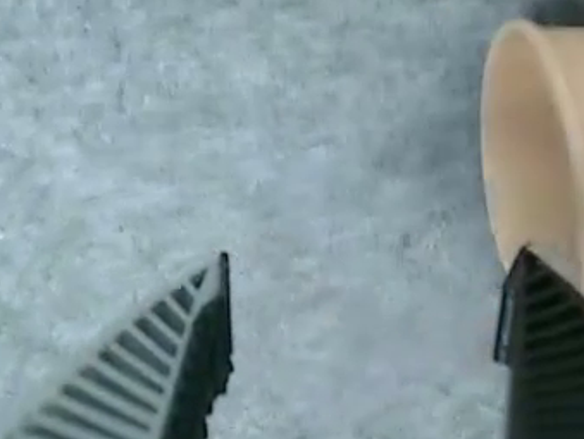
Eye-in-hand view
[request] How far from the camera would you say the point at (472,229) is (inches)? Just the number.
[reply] 8
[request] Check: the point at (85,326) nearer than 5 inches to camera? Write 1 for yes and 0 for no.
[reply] 0
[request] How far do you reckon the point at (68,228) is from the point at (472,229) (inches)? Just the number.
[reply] 4
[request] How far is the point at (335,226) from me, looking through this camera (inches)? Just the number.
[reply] 8
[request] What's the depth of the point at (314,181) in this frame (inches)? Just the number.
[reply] 8
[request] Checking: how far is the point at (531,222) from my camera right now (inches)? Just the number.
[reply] 7
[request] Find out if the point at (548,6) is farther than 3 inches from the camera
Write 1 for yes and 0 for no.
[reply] 1
